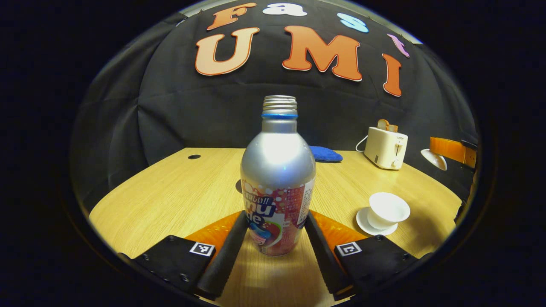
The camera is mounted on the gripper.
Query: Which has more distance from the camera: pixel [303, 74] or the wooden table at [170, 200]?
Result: pixel [303, 74]
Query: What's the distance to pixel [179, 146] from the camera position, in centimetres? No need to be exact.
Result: 58
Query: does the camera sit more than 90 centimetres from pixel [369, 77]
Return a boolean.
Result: False
